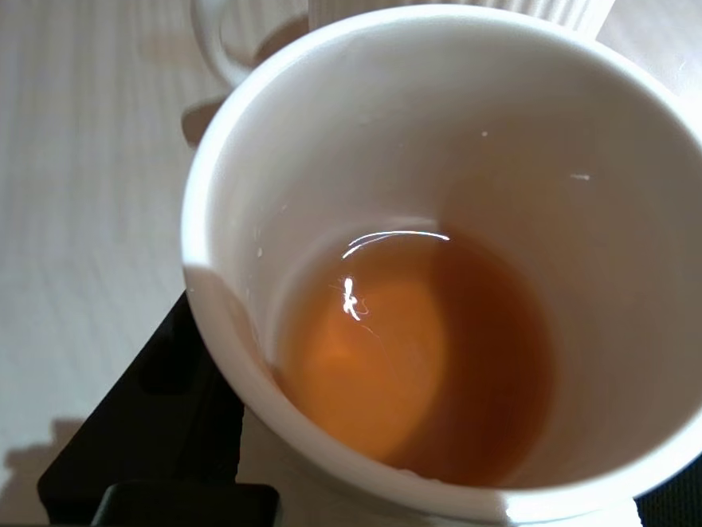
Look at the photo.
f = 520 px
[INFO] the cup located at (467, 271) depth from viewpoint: 0.151 m
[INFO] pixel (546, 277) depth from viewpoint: 0.137 m
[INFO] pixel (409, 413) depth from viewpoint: 0.140 m
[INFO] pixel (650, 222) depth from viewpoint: 0.098 m
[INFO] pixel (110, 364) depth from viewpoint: 0.183 m
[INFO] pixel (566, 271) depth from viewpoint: 0.129 m
